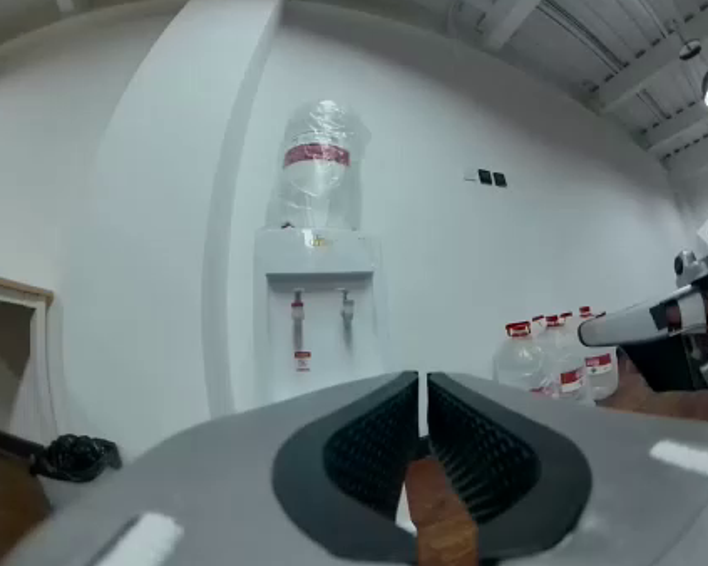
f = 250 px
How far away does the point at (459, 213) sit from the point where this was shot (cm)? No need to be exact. roughly 121 centimeters
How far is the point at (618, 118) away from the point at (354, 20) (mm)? roughly 4196 millimeters
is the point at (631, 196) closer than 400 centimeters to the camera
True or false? true
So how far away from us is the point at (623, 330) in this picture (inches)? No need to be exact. roughly 5 inches
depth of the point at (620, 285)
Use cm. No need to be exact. roughly 142 centimeters
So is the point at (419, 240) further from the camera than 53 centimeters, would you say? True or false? true
